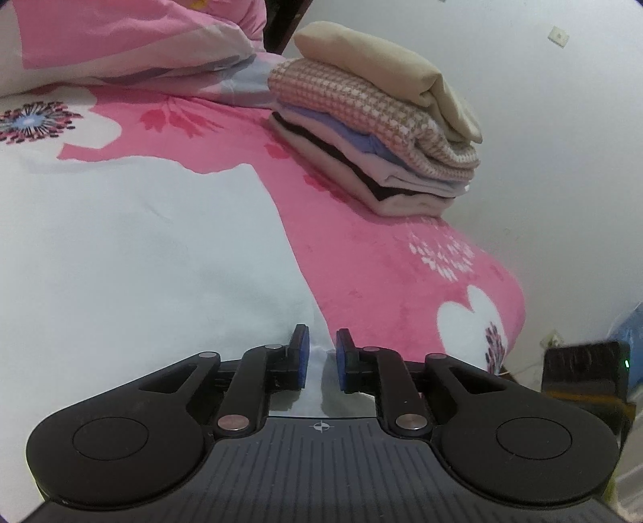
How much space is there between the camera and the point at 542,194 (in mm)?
907

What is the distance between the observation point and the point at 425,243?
38.0 centimetres

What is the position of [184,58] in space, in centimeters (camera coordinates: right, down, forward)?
(-20.0, -30.0, 32.8)

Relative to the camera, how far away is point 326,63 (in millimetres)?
345

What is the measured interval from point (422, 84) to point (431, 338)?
0.240 metres

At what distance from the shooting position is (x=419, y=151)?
32.6 cm

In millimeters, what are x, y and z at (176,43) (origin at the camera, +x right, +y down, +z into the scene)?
(-197, -300, 289)

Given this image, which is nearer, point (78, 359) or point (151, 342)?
point (78, 359)

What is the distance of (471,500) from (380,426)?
29mm

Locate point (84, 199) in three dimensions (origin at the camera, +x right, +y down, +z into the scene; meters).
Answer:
(-0.128, -0.036, 0.123)

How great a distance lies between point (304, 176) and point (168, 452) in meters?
0.354

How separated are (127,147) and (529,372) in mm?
1457

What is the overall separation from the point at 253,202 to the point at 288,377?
0.139 m

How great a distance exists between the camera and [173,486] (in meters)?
0.039

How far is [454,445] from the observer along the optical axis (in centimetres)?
5.0

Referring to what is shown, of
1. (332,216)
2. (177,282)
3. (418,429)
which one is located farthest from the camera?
(332,216)

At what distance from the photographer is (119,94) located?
0.297 meters

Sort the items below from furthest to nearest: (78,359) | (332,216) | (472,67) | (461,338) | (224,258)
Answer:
(472,67) > (332,216) > (461,338) > (224,258) > (78,359)

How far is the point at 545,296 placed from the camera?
95.5 centimetres

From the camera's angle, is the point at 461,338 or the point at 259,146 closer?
the point at 461,338

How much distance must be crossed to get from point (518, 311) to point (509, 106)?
0.955 metres

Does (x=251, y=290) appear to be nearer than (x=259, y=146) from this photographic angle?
Yes

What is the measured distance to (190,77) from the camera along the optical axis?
378mm
